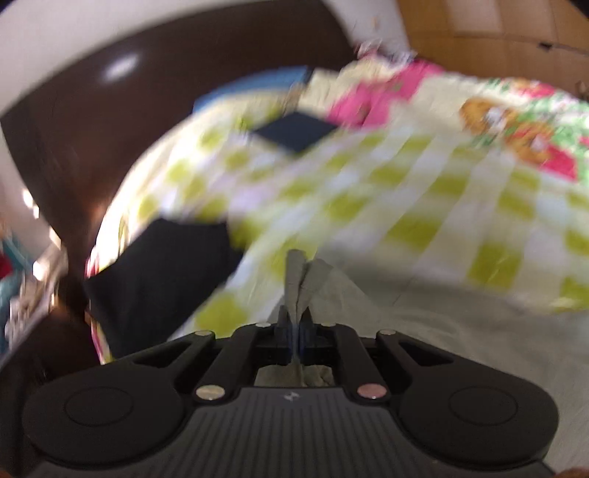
In terms of distance to the camera, which is greater: the small flat dark navy square located at (294, 132) or the spot at (474, 228)? Answer: The small flat dark navy square located at (294, 132)
Which one is less deep in the scene, the spot at (334, 242) or the spot at (464, 234)? Answer: The spot at (464, 234)
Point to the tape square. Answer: Not in this picture
The dark brown headboard located at (111, 110) is it farther from camera than the spot at (431, 290)? Answer: Yep
I'd like the distance from the camera to the spot at (112, 271). Answer: 379 mm
